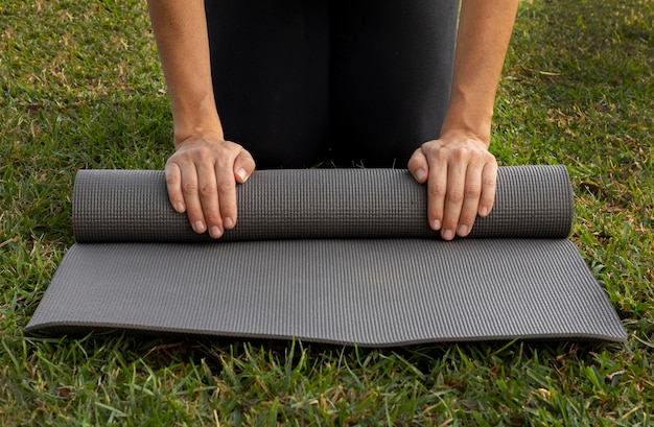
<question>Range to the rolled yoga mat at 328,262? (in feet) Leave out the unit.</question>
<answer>4.2</answer>
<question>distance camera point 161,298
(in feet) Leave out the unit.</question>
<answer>3.9</answer>
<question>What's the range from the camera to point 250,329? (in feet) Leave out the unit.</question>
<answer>3.8</answer>
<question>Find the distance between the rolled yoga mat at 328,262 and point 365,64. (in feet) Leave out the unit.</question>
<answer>1.4</answer>
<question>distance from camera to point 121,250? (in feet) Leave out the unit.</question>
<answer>4.3</answer>
